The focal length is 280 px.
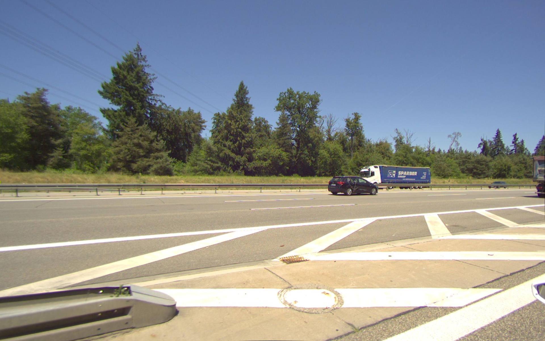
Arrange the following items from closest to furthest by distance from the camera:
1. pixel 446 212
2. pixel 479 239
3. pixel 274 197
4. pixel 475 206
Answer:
pixel 479 239
pixel 446 212
pixel 475 206
pixel 274 197

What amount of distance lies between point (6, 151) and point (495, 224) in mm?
62055

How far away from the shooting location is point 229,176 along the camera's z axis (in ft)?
178

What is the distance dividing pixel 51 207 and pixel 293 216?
9.65 meters

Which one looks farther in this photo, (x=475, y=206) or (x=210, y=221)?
(x=475, y=206)

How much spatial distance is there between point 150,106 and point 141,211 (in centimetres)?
6415

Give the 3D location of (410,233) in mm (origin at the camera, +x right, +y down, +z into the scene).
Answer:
(3551, 1524, 7330)

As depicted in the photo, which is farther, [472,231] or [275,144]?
[275,144]

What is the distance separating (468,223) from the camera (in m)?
8.96

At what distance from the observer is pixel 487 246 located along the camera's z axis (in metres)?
5.98

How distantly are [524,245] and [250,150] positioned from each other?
65.7m

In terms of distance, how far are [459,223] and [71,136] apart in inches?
2471

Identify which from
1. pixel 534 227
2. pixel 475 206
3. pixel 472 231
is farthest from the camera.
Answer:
pixel 475 206

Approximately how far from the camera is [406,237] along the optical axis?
673 centimetres

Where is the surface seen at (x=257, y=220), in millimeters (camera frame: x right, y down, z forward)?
(-538, 1424, 8735)

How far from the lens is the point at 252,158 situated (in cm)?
7143

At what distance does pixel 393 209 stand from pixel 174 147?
69119 mm

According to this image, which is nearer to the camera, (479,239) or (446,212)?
(479,239)

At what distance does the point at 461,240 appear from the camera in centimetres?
654

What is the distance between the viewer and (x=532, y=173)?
2222cm

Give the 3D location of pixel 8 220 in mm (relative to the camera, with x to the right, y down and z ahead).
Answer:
(-7716, 1334, 8111)

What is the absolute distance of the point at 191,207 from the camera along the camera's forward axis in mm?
11692

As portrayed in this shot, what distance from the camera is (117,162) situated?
5413cm
